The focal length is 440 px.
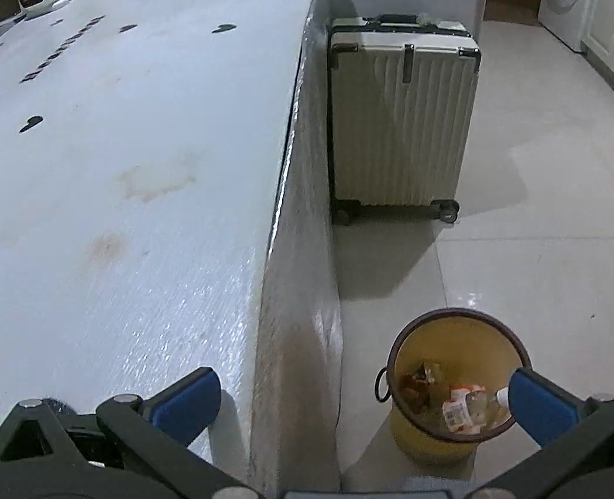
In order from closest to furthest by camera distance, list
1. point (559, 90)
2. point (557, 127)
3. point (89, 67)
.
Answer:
1. point (89, 67)
2. point (557, 127)
3. point (559, 90)

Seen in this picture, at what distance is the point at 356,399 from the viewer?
900 millimetres

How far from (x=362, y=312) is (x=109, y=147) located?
2.780 ft

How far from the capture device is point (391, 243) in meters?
1.188

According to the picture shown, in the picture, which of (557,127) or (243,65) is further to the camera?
(557,127)

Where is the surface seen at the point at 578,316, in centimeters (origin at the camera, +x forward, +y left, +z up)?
(96.9, -70.1, -17.1)

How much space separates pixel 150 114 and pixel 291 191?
5.73 inches

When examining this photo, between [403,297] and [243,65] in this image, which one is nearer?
[243,65]

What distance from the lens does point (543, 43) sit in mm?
2201

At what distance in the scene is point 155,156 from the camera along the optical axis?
0.266 metres

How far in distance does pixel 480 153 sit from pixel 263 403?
4.852 ft

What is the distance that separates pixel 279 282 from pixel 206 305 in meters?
0.043

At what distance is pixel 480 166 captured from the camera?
1390mm

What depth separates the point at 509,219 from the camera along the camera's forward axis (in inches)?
47.99

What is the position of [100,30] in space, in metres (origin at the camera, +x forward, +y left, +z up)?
(0.512, 0.299, 0.307)

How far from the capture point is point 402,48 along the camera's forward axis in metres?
0.859

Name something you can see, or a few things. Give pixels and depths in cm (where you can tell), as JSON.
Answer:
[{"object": "yellow trash bin", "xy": [427, 446]}, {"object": "long white table", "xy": [102, 171], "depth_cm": 26.3}]

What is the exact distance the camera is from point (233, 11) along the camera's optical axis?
47.4 centimetres
